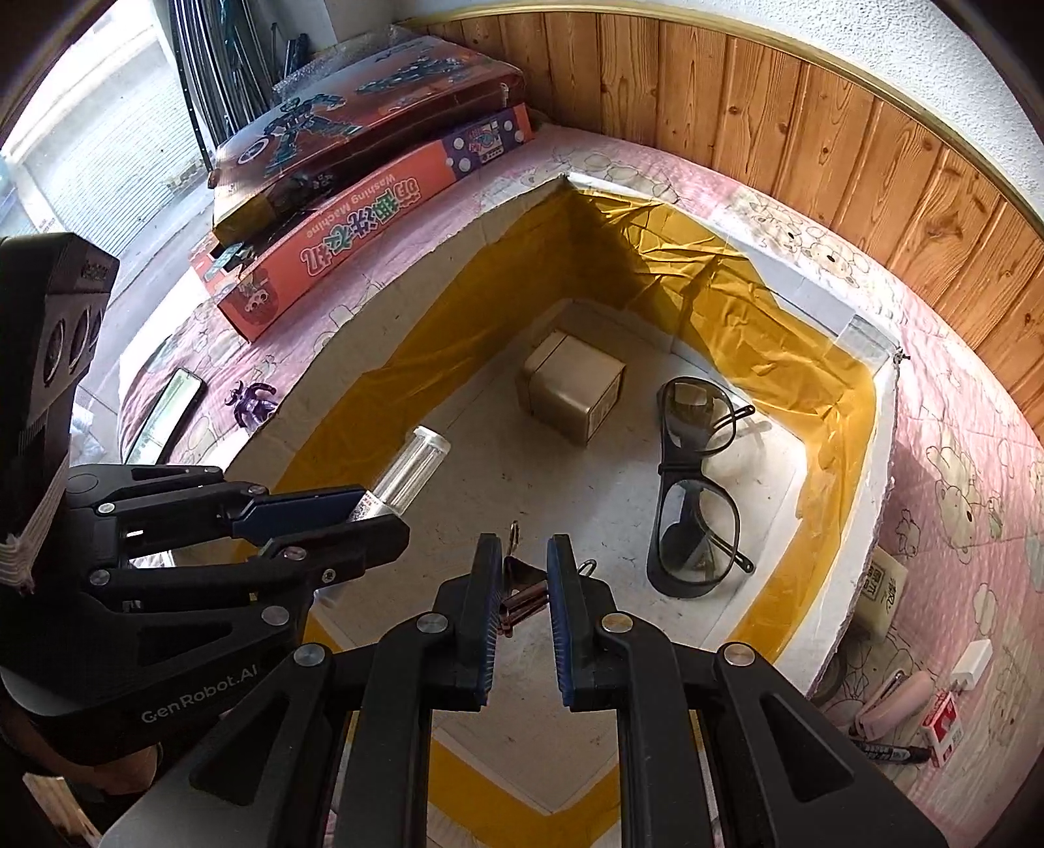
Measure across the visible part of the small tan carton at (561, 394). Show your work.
True span ≈ 5.5 cm
Edges: (543, 422), (594, 347)
Apparent span = √((594 - 543)² + (422 - 347)²) = 91 px
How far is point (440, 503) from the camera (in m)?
0.247
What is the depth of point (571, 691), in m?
0.065
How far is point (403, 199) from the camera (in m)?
0.385
